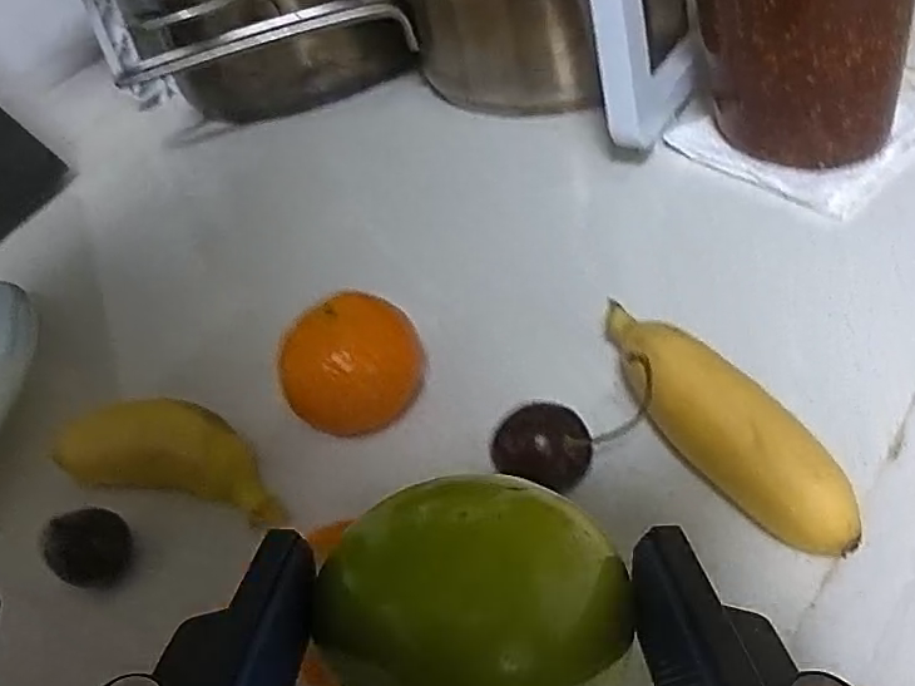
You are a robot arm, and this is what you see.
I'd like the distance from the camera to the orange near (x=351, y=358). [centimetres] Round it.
24

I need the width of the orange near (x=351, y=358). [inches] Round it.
2

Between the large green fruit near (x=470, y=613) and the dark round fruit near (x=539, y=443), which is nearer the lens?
large green fruit

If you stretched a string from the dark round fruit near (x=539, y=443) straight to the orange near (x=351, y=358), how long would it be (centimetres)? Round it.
7

